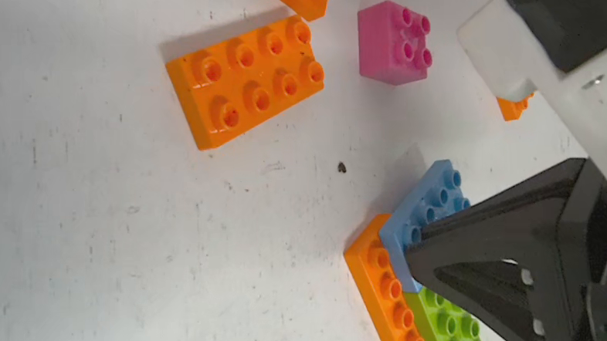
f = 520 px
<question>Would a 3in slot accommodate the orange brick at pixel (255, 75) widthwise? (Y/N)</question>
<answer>Y</answer>
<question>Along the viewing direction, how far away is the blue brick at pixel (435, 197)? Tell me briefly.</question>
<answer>Roughly 11in from the viewpoint.</answer>
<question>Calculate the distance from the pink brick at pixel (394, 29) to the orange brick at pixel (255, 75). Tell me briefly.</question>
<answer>Around 3in, point to point.</answer>
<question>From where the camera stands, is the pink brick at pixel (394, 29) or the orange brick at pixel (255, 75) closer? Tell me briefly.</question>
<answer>Closer: the orange brick</answer>
